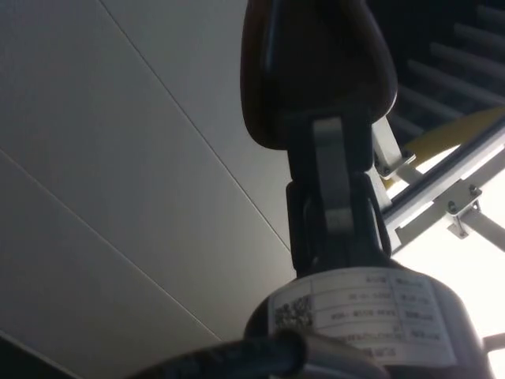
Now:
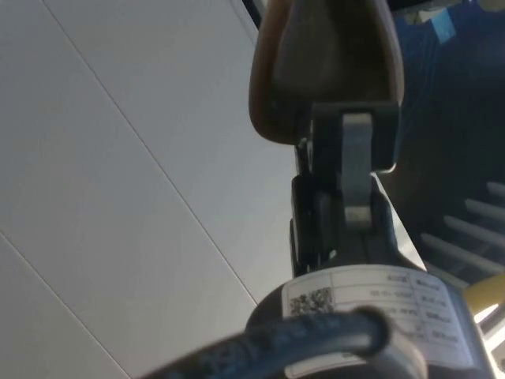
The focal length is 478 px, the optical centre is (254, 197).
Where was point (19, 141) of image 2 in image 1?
out of view
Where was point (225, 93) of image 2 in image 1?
out of view
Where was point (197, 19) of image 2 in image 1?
out of view
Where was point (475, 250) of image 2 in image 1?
[434, 94]
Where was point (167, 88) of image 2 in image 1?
out of view
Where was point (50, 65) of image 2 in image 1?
out of view
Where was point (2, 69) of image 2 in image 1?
out of view
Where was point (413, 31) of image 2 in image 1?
out of view
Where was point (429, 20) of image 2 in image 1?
out of view
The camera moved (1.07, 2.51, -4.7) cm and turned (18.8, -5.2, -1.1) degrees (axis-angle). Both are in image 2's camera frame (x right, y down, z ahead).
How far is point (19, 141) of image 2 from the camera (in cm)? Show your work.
Same point in image 1: out of view, so can't triangulate
Estimated depth ≈ 102.7 cm
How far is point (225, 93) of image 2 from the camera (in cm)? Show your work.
Same point in image 1: out of view, so can't triangulate
Estimated depth ≈ 113.3 cm
